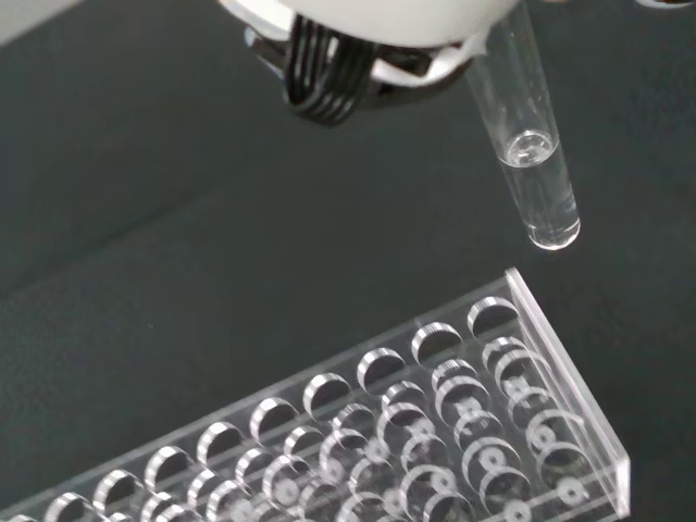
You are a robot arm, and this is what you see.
(1) Is the spot at column 151, row 230 in excess of 7 inches from the lens? True or false?
Solution: true
(2) which is nearer, the spot at column 253, row 184 or the spot at column 463, row 201
Solution: the spot at column 463, row 201
(3) For this image, is the spot at column 376, row 418 less than 20 inches away from the camera? True or false?
Solution: true
(4) What is the distance between the camera and the spot at column 201, row 281?
Solution: 16.2 inches
(5) what is distance of the spot at column 249, row 360 to the camera
Solution: 14.5 inches
(6) Say the depth of the spot at column 362, row 261.
Solution: 14.9 inches
(7) Measure the straight-line distance from the spot at column 253, row 184 to the spot at column 151, row 230.
Solution: 3.0 inches
(8) distance from the spot at column 463, row 201 to the spot at column 376, row 418?
Solution: 5.3 inches
